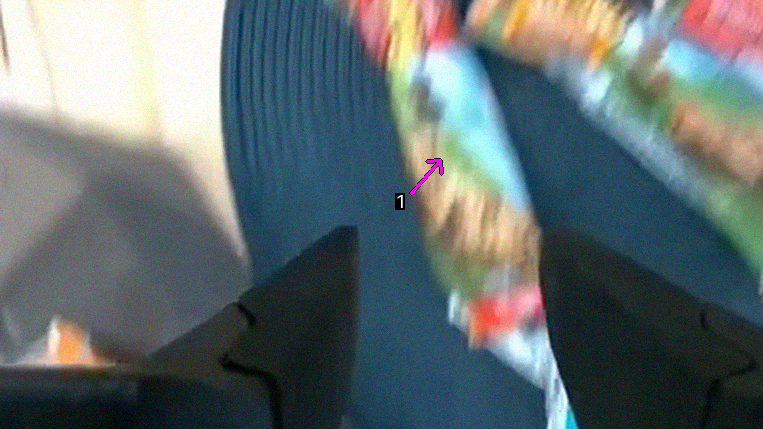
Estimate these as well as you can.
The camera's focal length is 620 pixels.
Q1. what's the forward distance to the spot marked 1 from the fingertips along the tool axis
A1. 72 millimeters

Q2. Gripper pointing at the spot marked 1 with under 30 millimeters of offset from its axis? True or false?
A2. true

